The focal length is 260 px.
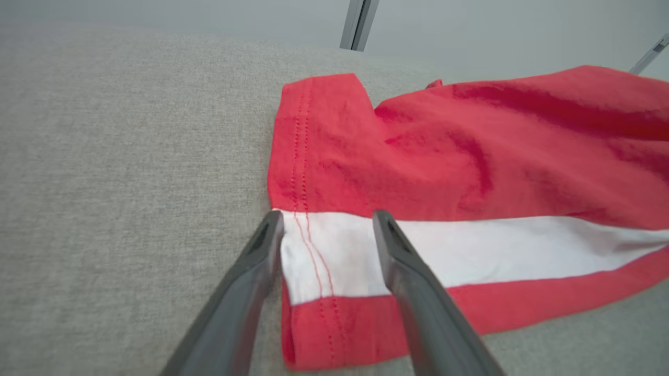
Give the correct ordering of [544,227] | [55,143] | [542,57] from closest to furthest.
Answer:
[55,143] → [544,227] → [542,57]

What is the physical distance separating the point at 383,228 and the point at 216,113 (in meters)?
0.13

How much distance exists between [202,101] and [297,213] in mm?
107

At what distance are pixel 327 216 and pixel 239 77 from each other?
0.466 ft

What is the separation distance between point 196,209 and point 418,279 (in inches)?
3.76

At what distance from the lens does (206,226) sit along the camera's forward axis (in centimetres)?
10.9

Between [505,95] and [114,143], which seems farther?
[505,95]

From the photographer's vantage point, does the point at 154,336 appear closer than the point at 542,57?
Yes

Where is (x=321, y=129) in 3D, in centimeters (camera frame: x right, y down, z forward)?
(-0.7, -3.7, 13.5)

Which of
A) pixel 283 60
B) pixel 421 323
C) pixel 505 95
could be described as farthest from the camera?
pixel 283 60

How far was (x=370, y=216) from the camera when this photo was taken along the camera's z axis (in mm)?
124

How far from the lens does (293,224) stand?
0.369 ft

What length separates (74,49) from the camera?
0.18 m

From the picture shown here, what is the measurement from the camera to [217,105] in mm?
163

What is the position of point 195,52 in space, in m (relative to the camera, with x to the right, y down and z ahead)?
(-0.115, -0.122, 0.207)

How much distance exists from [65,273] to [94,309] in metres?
0.02

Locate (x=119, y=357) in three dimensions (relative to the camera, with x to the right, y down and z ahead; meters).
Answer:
(-0.067, 0.050, 0.077)

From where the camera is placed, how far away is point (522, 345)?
0.11 m

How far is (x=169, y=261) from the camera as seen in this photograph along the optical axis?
0.318ft

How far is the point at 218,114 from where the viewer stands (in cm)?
15.7

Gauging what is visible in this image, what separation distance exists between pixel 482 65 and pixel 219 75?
2.553ft

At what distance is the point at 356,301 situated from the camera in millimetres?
99

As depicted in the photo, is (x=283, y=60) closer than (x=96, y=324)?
No
